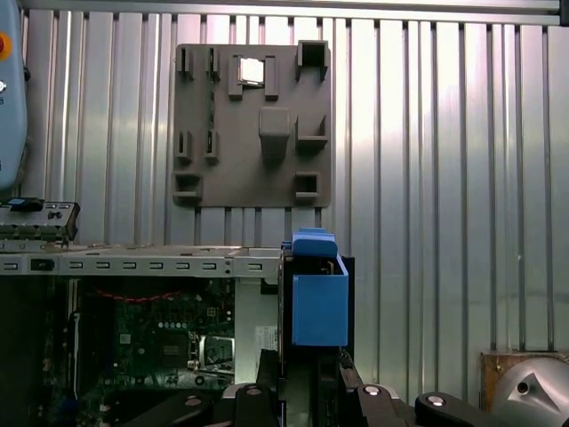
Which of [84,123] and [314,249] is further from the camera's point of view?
[84,123]

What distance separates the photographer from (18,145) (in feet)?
1.40

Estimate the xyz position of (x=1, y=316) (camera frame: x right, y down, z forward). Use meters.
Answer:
(-0.297, 0.103, 0.365)

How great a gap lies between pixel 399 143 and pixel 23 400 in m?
0.56

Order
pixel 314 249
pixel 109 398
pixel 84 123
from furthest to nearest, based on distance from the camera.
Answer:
pixel 84 123 > pixel 109 398 > pixel 314 249

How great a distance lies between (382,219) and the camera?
0.47m

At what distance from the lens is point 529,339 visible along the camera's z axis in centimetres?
46.9

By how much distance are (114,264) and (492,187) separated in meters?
0.47

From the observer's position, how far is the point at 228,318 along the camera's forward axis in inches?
16.95

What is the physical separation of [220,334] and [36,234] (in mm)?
229

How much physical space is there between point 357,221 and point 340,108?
15.4 centimetres

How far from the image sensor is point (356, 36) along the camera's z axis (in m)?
0.48

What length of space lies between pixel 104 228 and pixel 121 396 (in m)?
0.21

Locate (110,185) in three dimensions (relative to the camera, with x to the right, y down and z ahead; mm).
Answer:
(-229, -42, 460)

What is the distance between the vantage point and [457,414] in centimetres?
9.7

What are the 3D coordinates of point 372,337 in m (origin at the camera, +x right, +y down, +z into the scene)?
(0.116, 0.158, 0.461)

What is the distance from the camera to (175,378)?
43.5 centimetres

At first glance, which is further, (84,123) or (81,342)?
(84,123)

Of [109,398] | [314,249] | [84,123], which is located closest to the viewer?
[314,249]

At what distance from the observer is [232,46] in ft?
1.52

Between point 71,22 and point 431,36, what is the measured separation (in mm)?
492

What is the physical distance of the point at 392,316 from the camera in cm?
46.4
